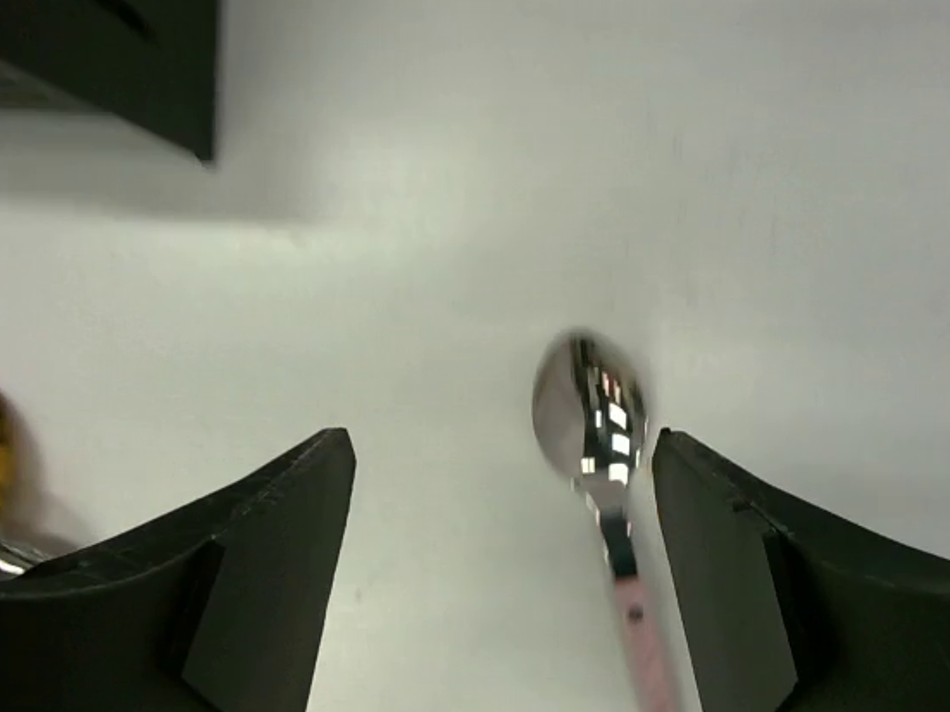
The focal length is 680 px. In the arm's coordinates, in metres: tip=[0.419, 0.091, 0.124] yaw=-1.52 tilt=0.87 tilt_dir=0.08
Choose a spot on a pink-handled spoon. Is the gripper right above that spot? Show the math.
Pink-handled spoon: pixel (590, 414)
Spot straight below the gripper: (516, 407)
Offset right in the image ≈ 0.026 m
Offset up in the image ≈ 0.000 m
Image right, in the arm's axes = (cos(yaw), sin(yaw)) = (cos(-1.52), sin(-1.52)) = (0.051, -0.999)
Image up, in the arm's axes = (-sin(yaw), cos(yaw)) = (0.999, 0.051)
Move = offset right × image right + offset up × image up = 0.026 × (0.051, -0.999) + 0.000 × (0.999, 0.051) = (0.001, -0.026) m
Goal = tip + move = (0.419, 0.091) + (0.001, -0.026) = (0.420, 0.065) m
Length of the move = √(0.001² + (-0.026)²) = 0.026 m
Lined up (within 0.02 m)? 0.026 ≥ 0.02, so no
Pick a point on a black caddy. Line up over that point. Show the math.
Black caddy: pixel (83, 26)
Spot straight below the gripper: (516, 407)
Offset right in the image ≈ -0.115 m
Offset up in the image ≈ 0.111 m
Image right, in the arm's axes = (cos(yaw), sin(yaw)) = (cos(-1.52), sin(-1.52)) = (0.051, -0.999)
Image up, in the arm's axes = (-sin(yaw), cos(yaw)) = (0.999, 0.051)
Move = offset right × image right + offset up × image up = -0.115 × (0.051, -0.999) + 0.111 × (0.999, 0.051) = (0.105, 0.121) m
Goal = tip + move = (0.419, 0.091) + (0.105, 0.121) = (0.524, 0.212) m
Length of the move = √(0.105² + 0.121²) = 0.160 m
Lined up before moving (within 0.02 m)? 0.160 ≥ 0.02, so no
